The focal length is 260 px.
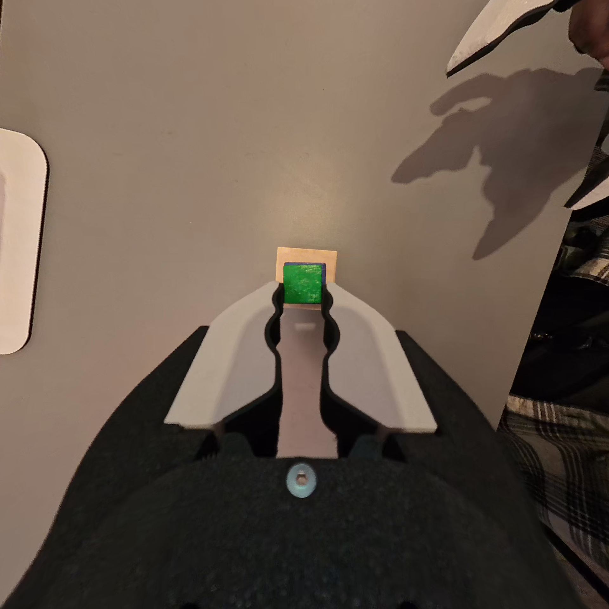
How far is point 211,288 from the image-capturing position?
268 mm

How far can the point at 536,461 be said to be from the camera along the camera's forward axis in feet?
1.002

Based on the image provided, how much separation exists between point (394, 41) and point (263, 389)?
0.332 metres

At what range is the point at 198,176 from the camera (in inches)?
10.05

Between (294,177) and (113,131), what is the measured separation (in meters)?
0.183

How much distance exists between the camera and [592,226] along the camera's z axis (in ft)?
1.289

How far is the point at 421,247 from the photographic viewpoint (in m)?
0.261

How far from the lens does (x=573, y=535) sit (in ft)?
0.874

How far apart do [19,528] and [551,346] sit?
67.0 cm

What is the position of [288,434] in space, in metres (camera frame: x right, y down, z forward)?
(-0.018, 0.145, 0.285)

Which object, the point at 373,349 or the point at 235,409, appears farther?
the point at 373,349

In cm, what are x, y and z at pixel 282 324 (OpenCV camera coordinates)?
(-2.4, 2.1, 27.1)

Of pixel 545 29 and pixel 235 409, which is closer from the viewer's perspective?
pixel 235 409

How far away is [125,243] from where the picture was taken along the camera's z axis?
0.864ft

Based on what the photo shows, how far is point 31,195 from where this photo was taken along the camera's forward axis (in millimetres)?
255

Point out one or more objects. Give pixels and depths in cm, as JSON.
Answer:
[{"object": "small green cube", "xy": [302, 284], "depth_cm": 13.3}]

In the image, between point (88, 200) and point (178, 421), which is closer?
point (178, 421)

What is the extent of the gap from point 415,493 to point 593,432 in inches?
14.50
